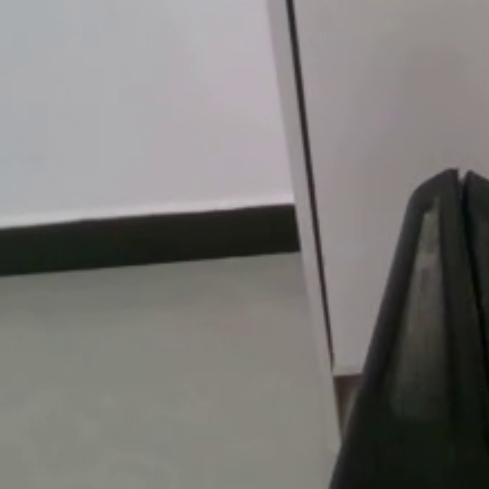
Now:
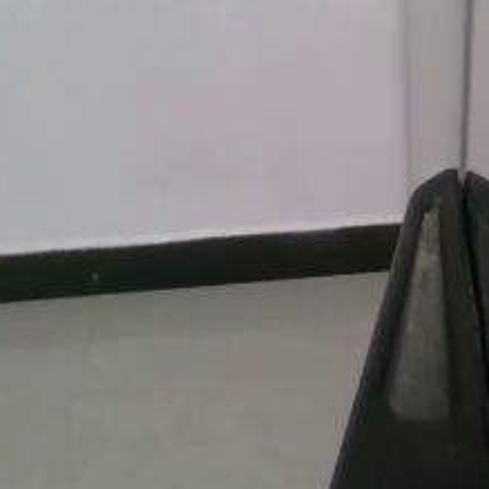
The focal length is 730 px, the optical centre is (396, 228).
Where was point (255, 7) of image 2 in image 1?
out of view
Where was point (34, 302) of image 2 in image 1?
out of view
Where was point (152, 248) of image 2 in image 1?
[16, 230]
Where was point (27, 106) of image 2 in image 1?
out of view
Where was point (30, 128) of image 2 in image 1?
out of view
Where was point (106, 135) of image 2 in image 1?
out of view
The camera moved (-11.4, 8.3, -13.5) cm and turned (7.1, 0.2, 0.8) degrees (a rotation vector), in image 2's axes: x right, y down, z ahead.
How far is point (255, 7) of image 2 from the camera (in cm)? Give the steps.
Match in image 1: out of view, so can't triangulate
Depth ≈ 79.6 cm
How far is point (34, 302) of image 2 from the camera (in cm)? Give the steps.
Match in image 1: out of view, so can't triangulate
Depth ≈ 96.8 cm
